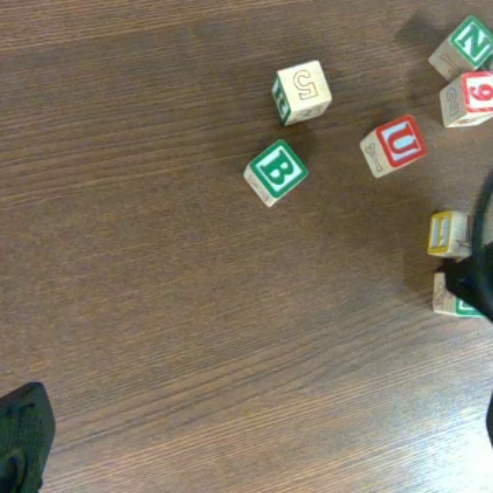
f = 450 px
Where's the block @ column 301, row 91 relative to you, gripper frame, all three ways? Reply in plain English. Should be 19 millimetres to the right, 35 millimetres up and 243 millimetres forward.
